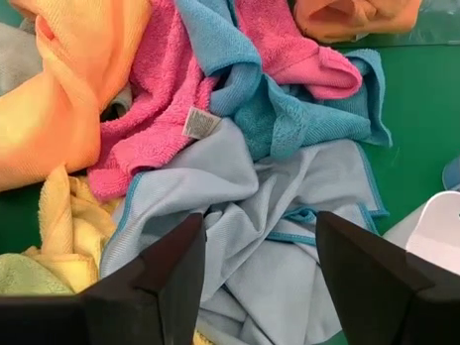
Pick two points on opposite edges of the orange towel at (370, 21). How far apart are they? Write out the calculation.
Real size ≈ 13.1 cm
Endpoints: (295, 21), (415, 21)
Apparent size = 415 - 295 = 120 px
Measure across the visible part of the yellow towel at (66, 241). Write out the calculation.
Real size ≈ 7.8 cm
Endpoints: (55, 274), (87, 184)
Apparent size = √((87 - 55)² + (274 - 184)²) = 96 px
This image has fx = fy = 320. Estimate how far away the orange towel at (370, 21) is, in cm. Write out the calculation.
Distance from the camera = focal length · real size / apparent size = 320 · 13.1 / 120 = 34.9 cm
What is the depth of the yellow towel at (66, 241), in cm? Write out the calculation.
Distance from the camera = focal length · real size / apparent size = 320 · 7.8 / 96 = 26.0 cm
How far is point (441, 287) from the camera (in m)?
0.059
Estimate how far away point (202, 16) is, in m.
0.273
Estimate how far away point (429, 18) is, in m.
0.410
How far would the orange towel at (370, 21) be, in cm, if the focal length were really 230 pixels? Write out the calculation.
Distance from the camera = focal length · real size / apparent size = 230 · 13.1 / 120 = 25.1 cm
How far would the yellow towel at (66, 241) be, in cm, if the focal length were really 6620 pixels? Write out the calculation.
Distance from the camera = focal length · real size / apparent size = 6620 · 7.8 / 96 = 537.9 cm
